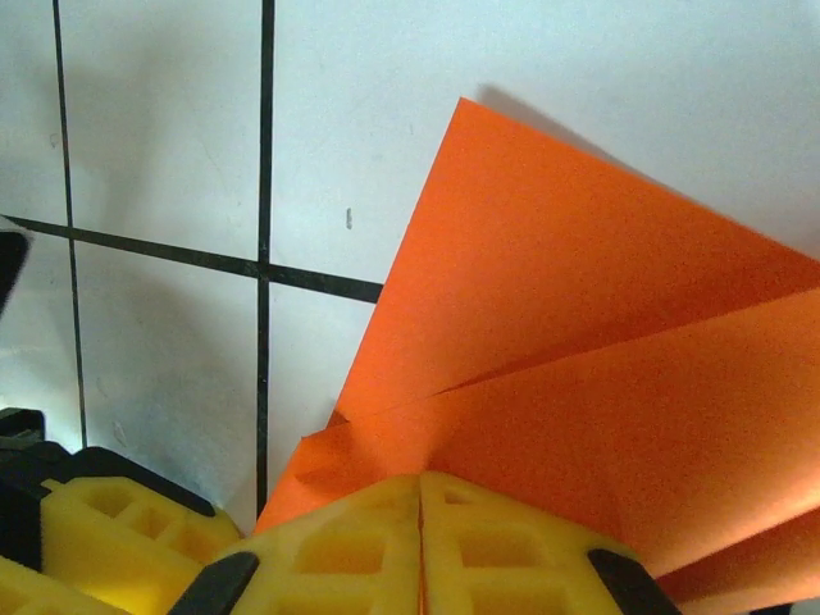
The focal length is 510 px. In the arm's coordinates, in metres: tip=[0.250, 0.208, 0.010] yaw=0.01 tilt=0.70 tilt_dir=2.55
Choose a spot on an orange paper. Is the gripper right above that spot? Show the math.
Orange paper: at (577, 372)
Going straight down, the gripper lands at: (427, 495)
Gap right in the image ≈ 0.030 m
Gap up in the image ≈ 0.028 m
Image right, in the arm's axes = (cos(yaw), sin(yaw)) = (cos(0.01), sin(0.01)) = (1.000, 0.010)
Image up, in the arm's axes = (-sin(yaw), cos(yaw)) = (-0.010, 1.000)
Move = gap right × image right + gap up × image up = 0.030 × (1.000, 0.010) + 0.028 × (-0.010, 1.000) = (0.030, 0.028) m
Target = tip + move = (0.250, 0.208) + (0.030, 0.028) = (0.280, 0.236) m
Length of the move = √(0.030² + 0.028²) = 0.041 m
Lined up (within 0.02 m)? 0.041 ≥ 0.02, so no
